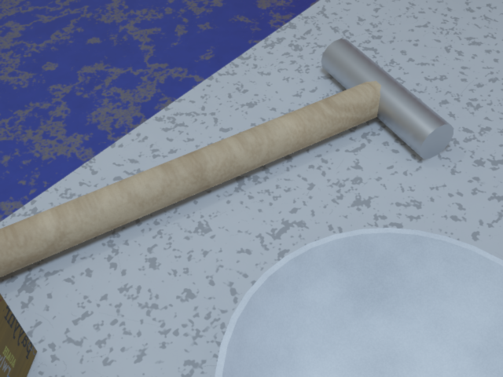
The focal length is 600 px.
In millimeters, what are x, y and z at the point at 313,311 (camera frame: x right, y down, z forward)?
(30, 60, 293)

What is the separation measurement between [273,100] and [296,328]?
0.192 m

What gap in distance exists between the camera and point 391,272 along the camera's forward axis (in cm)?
29.8

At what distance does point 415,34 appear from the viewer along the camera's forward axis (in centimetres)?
47.8

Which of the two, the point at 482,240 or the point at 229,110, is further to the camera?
the point at 229,110

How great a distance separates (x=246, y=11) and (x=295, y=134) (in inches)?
64.38

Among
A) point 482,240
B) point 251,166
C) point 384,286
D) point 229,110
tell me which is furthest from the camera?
point 229,110

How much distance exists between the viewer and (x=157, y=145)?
15.82 inches

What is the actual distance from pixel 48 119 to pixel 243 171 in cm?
134.8

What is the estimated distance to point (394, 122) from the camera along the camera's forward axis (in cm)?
38.5

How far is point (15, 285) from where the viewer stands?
0.330 m

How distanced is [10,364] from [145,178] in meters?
0.122

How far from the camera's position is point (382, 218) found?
35.1 centimetres

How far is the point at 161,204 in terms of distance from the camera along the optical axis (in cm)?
35.0

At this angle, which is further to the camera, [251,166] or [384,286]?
[251,166]

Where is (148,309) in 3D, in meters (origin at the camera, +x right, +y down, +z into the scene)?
(-0.054, 0.064, 0.316)

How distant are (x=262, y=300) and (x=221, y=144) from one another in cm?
11.9

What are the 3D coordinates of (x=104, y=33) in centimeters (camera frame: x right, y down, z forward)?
(-45.9, -48.4, 186.5)

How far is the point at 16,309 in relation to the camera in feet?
1.048

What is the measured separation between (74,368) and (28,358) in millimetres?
22

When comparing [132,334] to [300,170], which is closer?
[132,334]

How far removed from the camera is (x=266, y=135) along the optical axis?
1.208 ft

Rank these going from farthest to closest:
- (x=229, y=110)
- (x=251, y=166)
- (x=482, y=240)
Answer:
1. (x=229, y=110)
2. (x=251, y=166)
3. (x=482, y=240)
